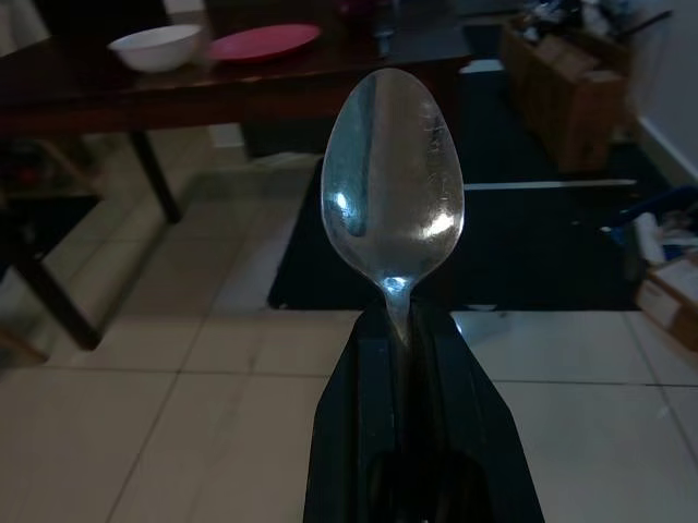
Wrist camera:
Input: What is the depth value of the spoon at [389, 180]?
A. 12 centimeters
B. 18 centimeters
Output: A.
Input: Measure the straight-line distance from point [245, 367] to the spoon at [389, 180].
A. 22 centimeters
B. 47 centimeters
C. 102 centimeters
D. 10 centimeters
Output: C.
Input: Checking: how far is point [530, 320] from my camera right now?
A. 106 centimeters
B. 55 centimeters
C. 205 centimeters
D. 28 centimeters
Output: A.
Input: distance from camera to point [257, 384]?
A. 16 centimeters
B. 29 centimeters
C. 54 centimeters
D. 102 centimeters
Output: D.
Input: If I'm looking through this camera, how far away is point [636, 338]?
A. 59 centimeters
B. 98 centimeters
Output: B.
